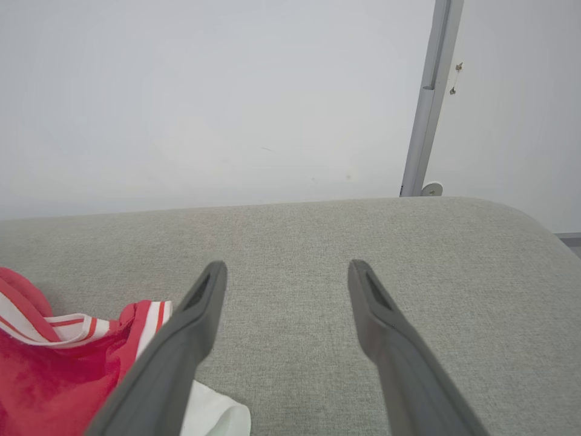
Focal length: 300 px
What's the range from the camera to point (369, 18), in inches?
Roughly 17.5 in from the viewpoint.
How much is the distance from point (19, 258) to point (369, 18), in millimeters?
About 572 mm, straight-line.
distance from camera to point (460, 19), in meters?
Close to 0.471 m.
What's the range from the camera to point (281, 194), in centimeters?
The camera is 59.3 cm from point (281, 194).
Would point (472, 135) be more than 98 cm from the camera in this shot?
No.
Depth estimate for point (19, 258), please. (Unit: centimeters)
Close to 34.4 cm.
